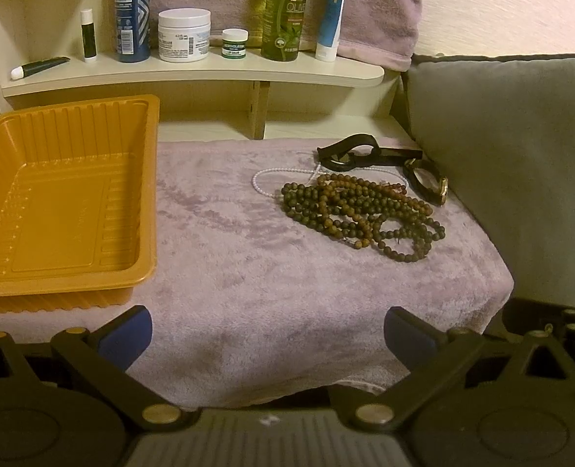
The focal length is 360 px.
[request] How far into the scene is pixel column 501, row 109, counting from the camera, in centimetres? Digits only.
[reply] 35.1
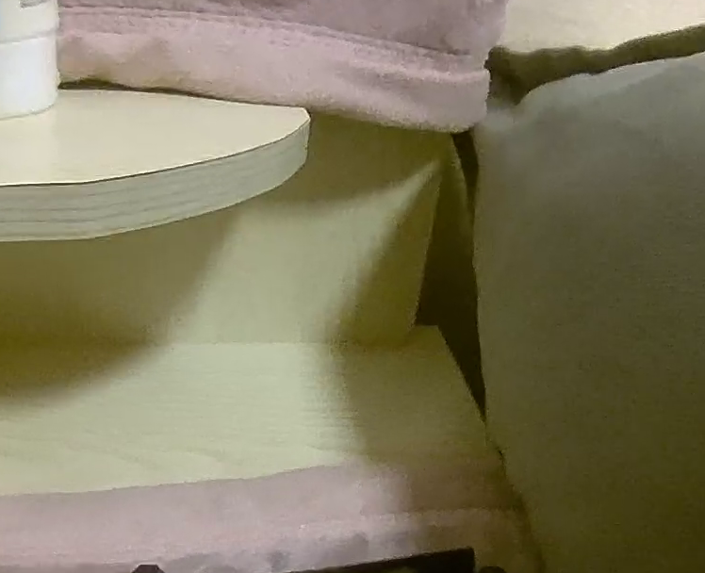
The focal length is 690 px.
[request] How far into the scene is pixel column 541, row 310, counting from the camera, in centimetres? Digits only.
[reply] 17.5
